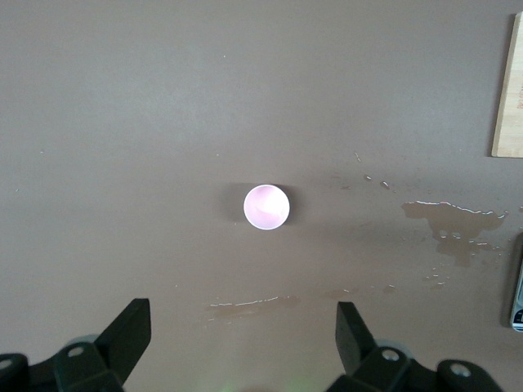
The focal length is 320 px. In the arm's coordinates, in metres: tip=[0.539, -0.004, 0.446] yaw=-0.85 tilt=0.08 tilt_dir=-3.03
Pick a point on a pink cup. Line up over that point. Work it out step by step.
Pink cup: pixel (265, 204)
Where the gripper would land: (269, 197)
Offset right in the image ≈ -0.006 m
Offset up in the image ≈ -0.013 m
Image right, in the arm's axes = (cos(yaw), sin(yaw)) = (cos(-0.85), sin(-0.85)) = (0.660, -0.751)
Image up, in the arm's axes = (-sin(yaw), cos(yaw)) = (0.751, 0.660)
Move = offset right × image right + offset up × image up = -0.006 × (0.660, -0.751) + (-0.013) × (0.751, 0.660) = (-0.014, -0.004) m
New position = tip + move = (0.539, -0.004) + (-0.014, -0.004) = (0.525, -0.008) m
Distance to move = √((-0.014)² + (-0.004)²) = 0.015 m
Lined up before moving (within 0.02 m)? 0.015 < 0.02, so yes
